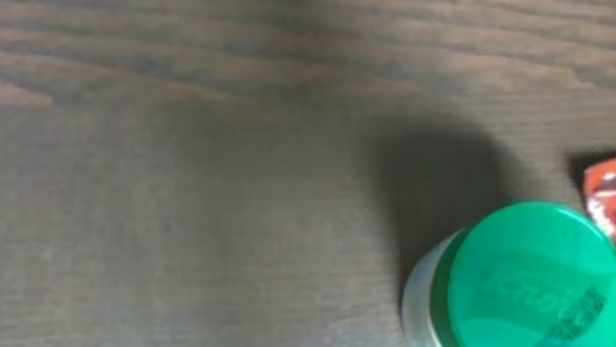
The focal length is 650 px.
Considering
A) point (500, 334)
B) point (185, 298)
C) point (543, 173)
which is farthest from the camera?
point (543, 173)

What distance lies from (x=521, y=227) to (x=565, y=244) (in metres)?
0.016

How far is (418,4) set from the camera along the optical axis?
31.6cm

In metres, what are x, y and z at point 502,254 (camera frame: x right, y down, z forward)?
(0.063, 0.026, 0.202)

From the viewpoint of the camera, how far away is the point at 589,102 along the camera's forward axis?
30.7 centimetres

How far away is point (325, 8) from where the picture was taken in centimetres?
31.3

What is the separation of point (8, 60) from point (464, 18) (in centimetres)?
20.1

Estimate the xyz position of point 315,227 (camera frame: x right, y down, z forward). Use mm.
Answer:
(5, 23, 285)

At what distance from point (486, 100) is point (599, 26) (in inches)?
3.08

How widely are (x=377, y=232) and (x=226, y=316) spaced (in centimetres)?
7.2

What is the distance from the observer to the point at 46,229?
0.921 feet

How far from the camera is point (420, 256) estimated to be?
0.284m

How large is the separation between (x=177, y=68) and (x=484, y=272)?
169mm

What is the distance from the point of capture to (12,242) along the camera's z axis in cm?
27.9

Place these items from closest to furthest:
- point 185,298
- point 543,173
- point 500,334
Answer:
point 500,334
point 185,298
point 543,173

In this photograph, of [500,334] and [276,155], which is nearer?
[500,334]

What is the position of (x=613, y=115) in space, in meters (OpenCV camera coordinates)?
(0.154, -0.030, 0.306)

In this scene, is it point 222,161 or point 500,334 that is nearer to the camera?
point 500,334

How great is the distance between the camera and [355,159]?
29.4 cm

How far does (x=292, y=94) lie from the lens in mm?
301

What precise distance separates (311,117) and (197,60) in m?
0.056

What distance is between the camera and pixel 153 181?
0.288 metres

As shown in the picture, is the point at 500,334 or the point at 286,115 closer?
the point at 500,334
